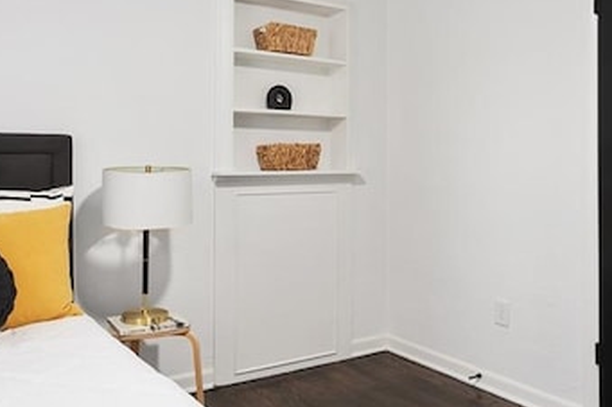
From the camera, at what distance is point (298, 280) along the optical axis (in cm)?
366

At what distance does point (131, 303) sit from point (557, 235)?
216 cm

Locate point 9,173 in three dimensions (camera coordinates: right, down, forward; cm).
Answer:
(-132, -14, 263)

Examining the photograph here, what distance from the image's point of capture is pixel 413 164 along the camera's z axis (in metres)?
3.84

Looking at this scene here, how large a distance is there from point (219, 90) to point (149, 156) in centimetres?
54

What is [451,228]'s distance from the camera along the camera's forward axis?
11.8 ft

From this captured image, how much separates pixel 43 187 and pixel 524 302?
2.45 meters

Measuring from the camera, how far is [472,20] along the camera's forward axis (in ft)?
11.1

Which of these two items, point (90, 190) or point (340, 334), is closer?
point (90, 190)

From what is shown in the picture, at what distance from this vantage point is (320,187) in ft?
12.2

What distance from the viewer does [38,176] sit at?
2.70 metres

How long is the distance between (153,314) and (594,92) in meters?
2.28

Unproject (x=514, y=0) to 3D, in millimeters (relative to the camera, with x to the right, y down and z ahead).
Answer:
(1087, -1066, 3157)

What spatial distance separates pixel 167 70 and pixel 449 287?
2041 millimetres

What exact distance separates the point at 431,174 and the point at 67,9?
225 cm

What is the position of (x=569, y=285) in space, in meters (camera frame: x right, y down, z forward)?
(1.26, 0.39, 2.99)

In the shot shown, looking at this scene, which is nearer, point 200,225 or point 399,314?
point 200,225

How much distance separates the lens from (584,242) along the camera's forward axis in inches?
114

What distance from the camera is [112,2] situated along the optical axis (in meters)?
2.94

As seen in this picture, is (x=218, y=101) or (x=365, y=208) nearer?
(x=218, y=101)

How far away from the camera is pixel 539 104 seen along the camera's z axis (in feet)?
10.1
